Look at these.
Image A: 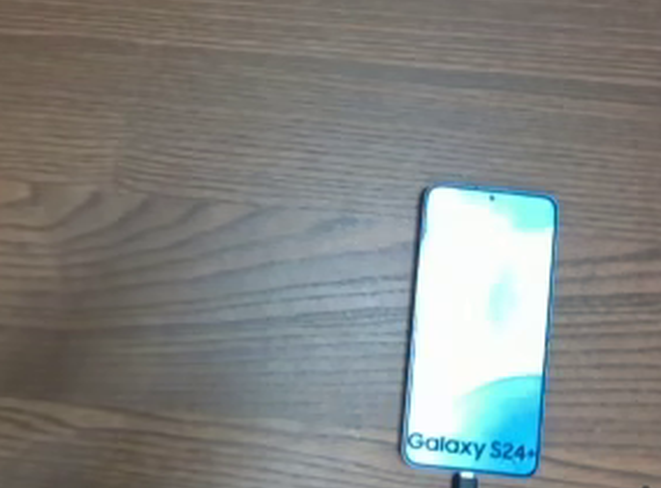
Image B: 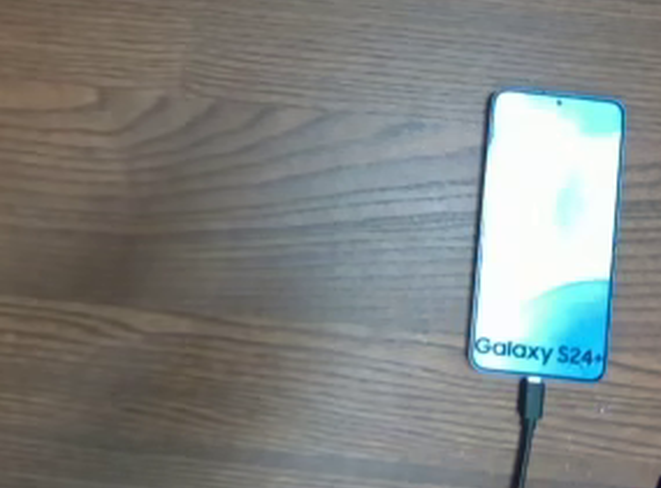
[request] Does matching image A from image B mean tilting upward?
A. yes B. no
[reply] A. yes
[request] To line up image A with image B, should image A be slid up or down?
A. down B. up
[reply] B. up
